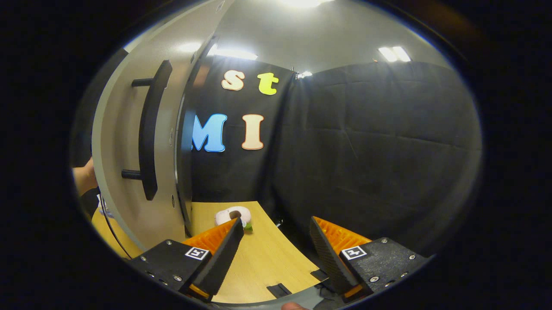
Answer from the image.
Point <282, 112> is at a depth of 1016 millimeters.
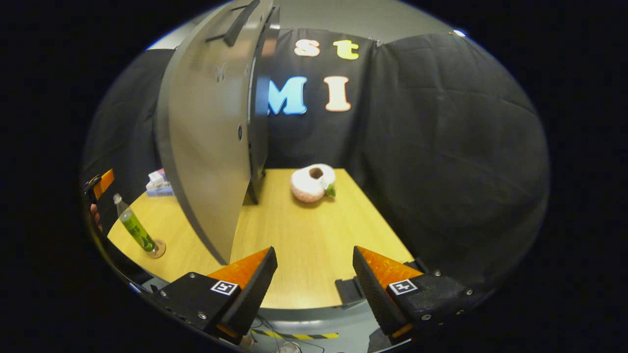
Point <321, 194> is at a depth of 506 millimeters.
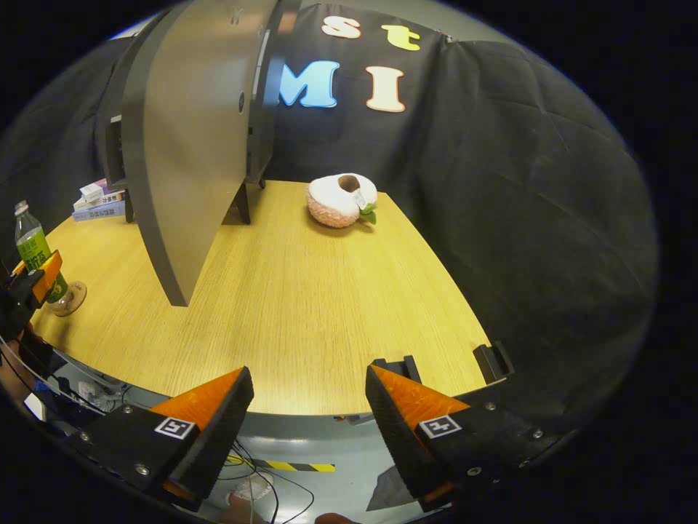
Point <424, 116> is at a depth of 698 millimeters.
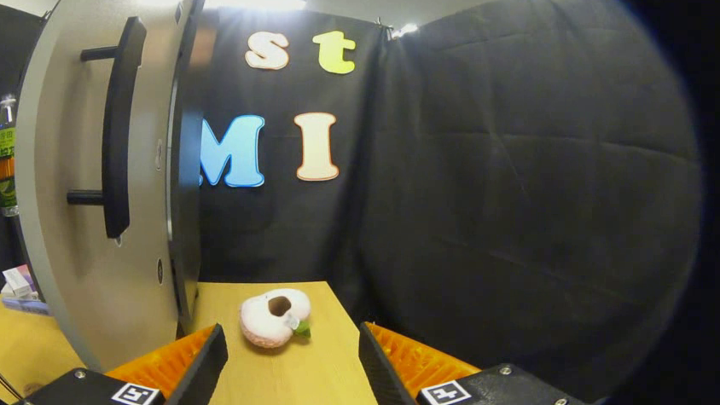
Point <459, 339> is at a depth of 653 millimeters.
